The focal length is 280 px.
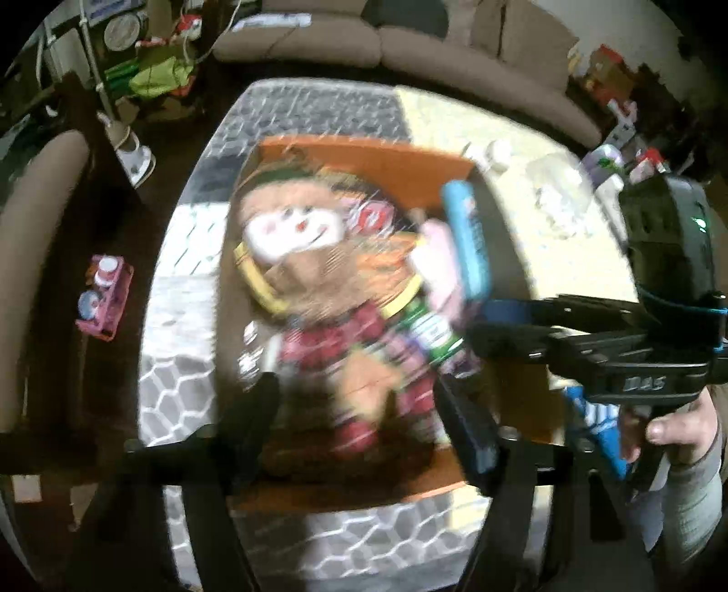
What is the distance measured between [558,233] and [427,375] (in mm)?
411

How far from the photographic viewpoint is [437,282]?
9.72 inches

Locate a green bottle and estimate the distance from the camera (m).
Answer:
[432,328], 0.230 m

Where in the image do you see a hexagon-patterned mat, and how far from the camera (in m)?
(191, 391), 0.219 m

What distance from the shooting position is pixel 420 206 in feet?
1.06

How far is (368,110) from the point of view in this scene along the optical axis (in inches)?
16.50

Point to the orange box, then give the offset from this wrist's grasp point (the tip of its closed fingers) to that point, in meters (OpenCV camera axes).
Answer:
(364, 154), offset (0.007, -0.183, 0.123)

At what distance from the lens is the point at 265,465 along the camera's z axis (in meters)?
0.15

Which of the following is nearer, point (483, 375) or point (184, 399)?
point (184, 399)

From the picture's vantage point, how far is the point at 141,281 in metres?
0.62

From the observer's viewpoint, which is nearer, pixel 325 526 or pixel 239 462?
pixel 239 462

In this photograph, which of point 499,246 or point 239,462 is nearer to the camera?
point 239,462

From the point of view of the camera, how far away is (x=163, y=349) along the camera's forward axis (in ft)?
0.74

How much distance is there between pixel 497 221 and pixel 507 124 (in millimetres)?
486

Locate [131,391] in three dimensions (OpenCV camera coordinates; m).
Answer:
(-0.584, 0.229, 0.519)

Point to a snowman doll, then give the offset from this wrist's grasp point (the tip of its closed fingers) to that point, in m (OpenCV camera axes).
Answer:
(319, 291), offset (-0.024, -0.042, 0.040)

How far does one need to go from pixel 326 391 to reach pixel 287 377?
2.5cm

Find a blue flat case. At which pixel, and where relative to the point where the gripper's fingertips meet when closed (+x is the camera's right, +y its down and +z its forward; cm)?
(468, 236), offset (11.3, -10.2, 13.4)

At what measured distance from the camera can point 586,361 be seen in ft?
0.27

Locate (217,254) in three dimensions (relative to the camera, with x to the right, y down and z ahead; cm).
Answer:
(-15.3, -5.1, 27.4)

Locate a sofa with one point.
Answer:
[410,50]

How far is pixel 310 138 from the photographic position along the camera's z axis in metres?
0.23

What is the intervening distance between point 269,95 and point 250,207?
0.40m
